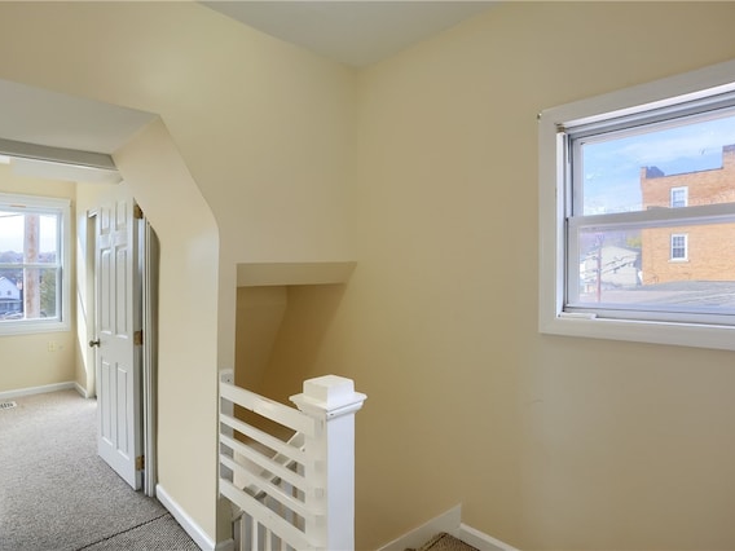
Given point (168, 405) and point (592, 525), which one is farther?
point (168, 405)

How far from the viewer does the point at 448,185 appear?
2130 mm

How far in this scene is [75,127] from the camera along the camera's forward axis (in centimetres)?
201

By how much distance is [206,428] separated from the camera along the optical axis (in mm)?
2194

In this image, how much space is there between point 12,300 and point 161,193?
3.76 metres

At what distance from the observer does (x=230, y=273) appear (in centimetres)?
211

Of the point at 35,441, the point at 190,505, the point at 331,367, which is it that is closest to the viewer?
the point at 190,505

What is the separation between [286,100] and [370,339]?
4.58 feet

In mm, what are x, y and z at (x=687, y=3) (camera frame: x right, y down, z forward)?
(1085, -922, 1447)

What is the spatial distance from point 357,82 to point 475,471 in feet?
7.27

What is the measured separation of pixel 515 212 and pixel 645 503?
3.97ft

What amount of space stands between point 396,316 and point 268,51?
4.99ft

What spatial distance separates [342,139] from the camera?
2538mm

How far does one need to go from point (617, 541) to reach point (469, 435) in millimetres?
686

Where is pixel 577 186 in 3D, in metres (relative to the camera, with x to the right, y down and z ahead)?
(0.89, -0.37, 1.81)

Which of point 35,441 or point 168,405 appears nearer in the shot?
point 168,405

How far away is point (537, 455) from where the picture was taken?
184 cm

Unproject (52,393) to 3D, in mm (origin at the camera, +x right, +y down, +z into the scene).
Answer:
(-3486, 1313, 4907)

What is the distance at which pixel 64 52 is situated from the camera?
1.64 metres

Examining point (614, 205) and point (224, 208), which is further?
point (224, 208)

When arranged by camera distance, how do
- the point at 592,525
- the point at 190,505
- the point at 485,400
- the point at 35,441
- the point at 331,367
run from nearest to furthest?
the point at 592,525
the point at 485,400
the point at 190,505
the point at 331,367
the point at 35,441

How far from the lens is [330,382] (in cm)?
148

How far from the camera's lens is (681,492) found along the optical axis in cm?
149
